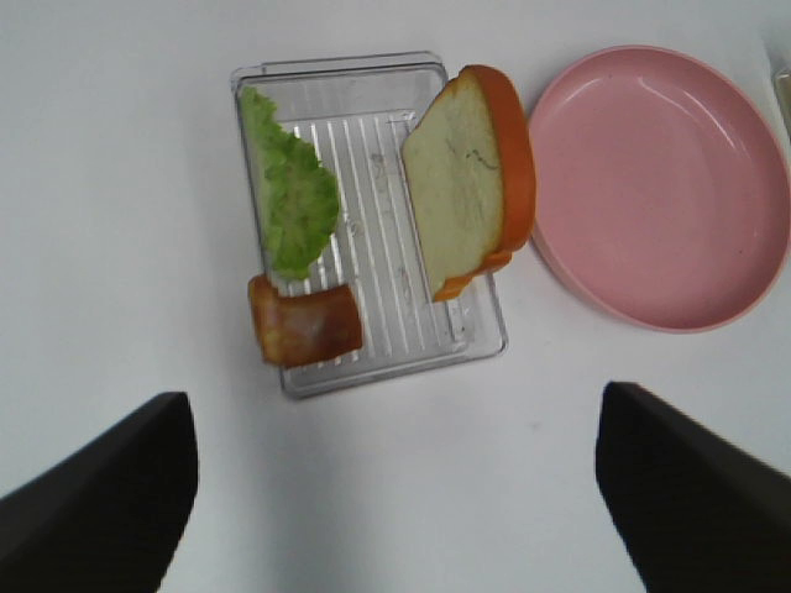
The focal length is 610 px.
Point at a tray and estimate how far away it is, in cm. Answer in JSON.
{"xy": [355, 108], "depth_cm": 41.5}
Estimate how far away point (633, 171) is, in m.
0.46
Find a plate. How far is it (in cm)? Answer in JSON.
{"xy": [663, 221], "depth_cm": 45.1}
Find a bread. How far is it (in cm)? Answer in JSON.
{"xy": [467, 157], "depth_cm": 31.8}
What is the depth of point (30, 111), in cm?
37.5
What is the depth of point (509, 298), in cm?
41.7
